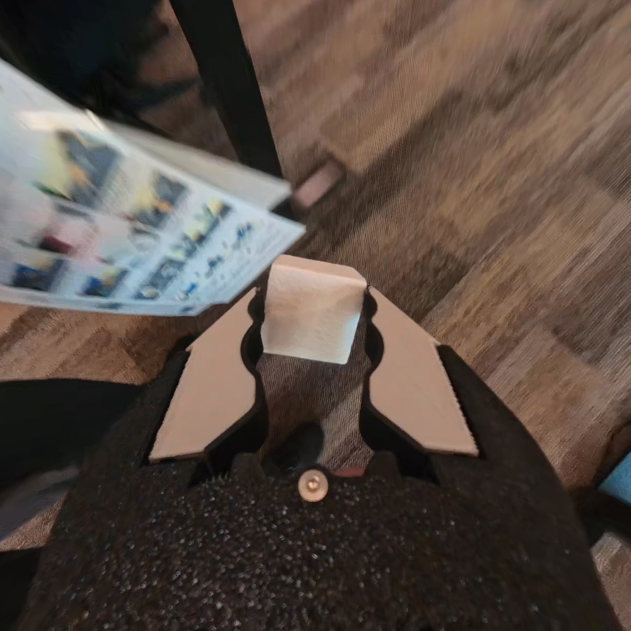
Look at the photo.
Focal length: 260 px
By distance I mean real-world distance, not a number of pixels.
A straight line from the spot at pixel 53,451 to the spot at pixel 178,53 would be 147.3 cm long.
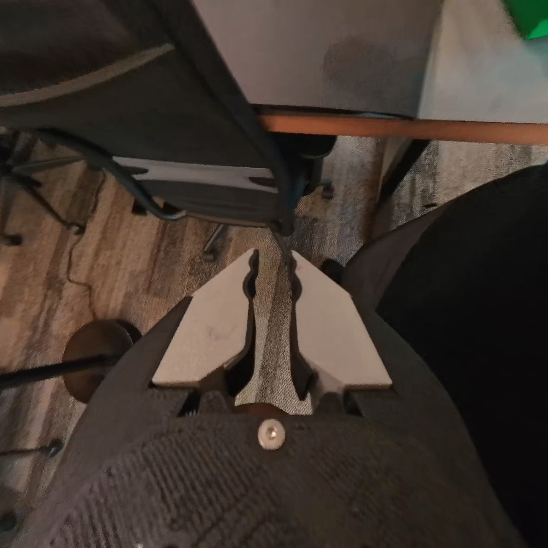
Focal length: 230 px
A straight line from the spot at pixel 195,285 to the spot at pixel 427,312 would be 107.0 cm long.
